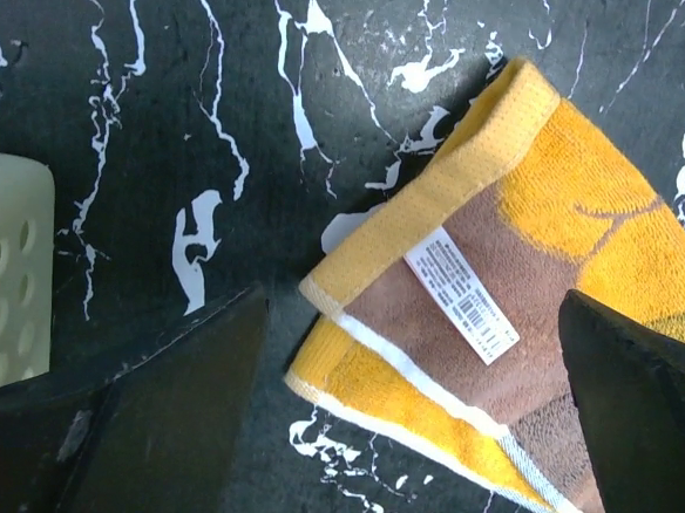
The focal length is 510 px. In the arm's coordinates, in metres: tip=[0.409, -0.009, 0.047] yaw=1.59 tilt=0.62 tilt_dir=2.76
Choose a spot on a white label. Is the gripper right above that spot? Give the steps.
White label: at (441, 267)
Spot straight below the gripper: (398, 281)
Gap right in the picture ≈ 0.013 m
Gap up in the picture ≈ 0.005 m
Picture right, in the arm's axes = (cos(yaw), sin(yaw)) = (cos(1.59), sin(1.59)) = (-0.019, 1.000)
Picture up, in the arm's axes = (-sin(yaw), cos(yaw)) = (-1.000, -0.019)
Move = gap right × picture right + gap up × picture up = 0.013 × (-0.019, 1.000) + 0.005 × (-1.000, -0.019) = (-0.005, 0.013) m
Target = tip + move = (0.409, -0.009) + (-0.005, 0.013) = (0.404, 0.004) m
Length of the move = √((-0.005)² + 0.013²) = 0.014 m
Lined up (within 0.02 m)? 0.014 < 0.02, so yes
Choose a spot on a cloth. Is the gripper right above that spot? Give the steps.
Cloth: at (555, 217)
Spot straight below the gripper: (398, 281)
Gap right in the picture ≈ 0.052 m
Gap up in the picture ≈ 0.018 m
Picture right, in the arm's axes = (cos(yaw), sin(yaw)) = (cos(1.59), sin(1.59)) = (-0.019, 1.000)
Picture up, in the arm's axes = (-sin(yaw), cos(yaw)) = (-1.000, -0.019)
Move = gap right × picture right + gap up × picture up = 0.052 × (-0.019, 1.000) + 0.018 × (-1.000, -0.019) = (-0.019, 0.052) m
Target = tip + move = (0.409, -0.009) + (-0.019, 0.052) = (0.390, 0.043) m
Length of the move = √((-0.019)² + 0.052²) = 0.055 m
Lined up (within 0.02 m)? 0.055 ≥ 0.02, so no
